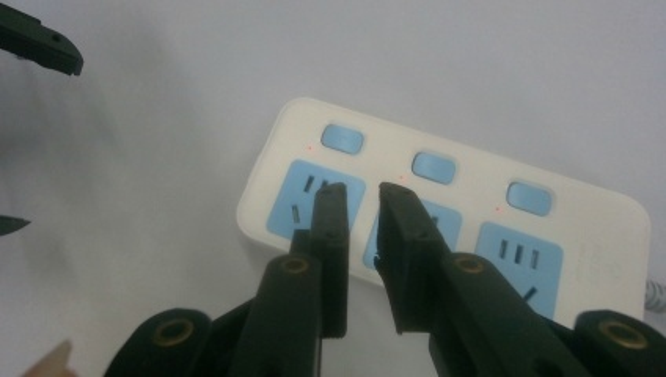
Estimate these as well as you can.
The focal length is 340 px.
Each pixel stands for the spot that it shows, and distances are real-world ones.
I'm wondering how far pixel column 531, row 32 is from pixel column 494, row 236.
5.6 inches

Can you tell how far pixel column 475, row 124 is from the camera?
7.4 inches

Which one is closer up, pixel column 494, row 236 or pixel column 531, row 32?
pixel column 494, row 236

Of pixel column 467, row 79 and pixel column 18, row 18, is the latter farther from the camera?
no

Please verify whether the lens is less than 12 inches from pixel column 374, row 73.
yes

